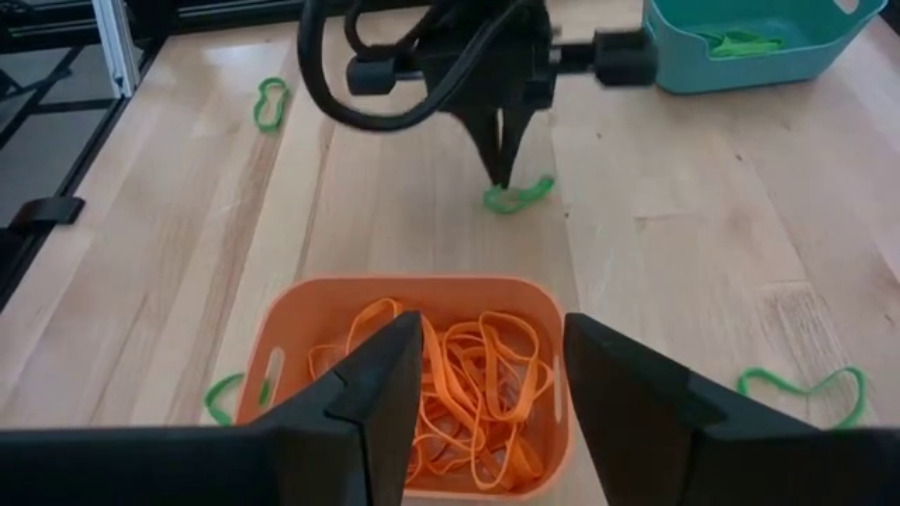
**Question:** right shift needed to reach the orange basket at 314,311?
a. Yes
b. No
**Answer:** b

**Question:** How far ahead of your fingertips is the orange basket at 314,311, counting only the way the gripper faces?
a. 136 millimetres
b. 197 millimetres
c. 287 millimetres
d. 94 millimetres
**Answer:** a

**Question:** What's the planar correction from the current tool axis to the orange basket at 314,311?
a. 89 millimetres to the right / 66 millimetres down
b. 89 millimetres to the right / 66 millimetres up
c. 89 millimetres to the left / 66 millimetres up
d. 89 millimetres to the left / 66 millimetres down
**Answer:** d

